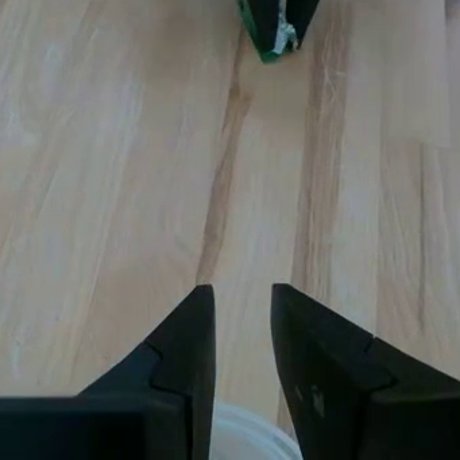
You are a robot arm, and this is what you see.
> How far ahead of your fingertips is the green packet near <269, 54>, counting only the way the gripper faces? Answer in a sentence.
To be level with the green packet near <269, 54>, the gripper must still advance 18.5 centimetres.
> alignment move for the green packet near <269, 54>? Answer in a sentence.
The sideways and vertical offset from the gripper's axis to the green packet near <269, 54> is 3.2 centimetres right and 6.1 centimetres up.
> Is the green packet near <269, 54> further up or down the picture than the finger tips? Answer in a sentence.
In the picture, the green packet near <269, 54> appears further up.
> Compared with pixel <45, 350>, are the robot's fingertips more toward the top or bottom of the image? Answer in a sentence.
The robot's fingertips are closer to the top edge than pixel <45, 350>.
